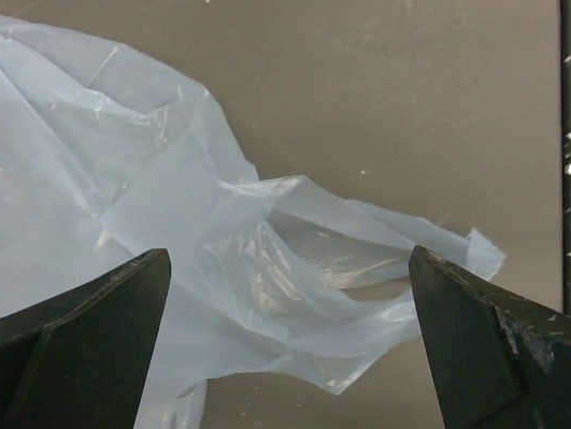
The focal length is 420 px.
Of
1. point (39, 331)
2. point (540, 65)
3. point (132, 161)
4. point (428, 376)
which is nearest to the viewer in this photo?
point (39, 331)

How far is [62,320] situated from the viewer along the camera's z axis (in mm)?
85

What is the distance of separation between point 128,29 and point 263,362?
23.2 centimetres

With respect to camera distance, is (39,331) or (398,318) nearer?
(39,331)

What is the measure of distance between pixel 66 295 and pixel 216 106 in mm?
180

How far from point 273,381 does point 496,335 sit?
0.670ft

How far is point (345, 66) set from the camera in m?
0.238

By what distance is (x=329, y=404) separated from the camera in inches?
10.27

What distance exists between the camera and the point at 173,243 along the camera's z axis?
10.78 inches

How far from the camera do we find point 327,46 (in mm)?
239

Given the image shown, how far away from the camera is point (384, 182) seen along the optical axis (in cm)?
23.9

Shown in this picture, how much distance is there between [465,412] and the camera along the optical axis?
0.104m

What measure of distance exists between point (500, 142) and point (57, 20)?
11.53 inches

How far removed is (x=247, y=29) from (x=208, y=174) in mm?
91

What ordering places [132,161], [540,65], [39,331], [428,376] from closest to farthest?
[39,331]
[540,65]
[428,376]
[132,161]

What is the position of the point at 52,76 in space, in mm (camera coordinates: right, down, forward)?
(-162, -96, 287)

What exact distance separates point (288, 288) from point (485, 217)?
11.9cm

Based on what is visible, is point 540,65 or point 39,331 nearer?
point 39,331

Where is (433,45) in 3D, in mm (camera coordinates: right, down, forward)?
(81, -92, 225)

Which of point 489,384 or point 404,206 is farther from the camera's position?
point 404,206

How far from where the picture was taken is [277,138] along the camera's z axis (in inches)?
9.92

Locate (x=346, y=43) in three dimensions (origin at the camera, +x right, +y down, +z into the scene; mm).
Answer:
(35, -97, 236)

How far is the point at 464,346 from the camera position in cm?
10.5
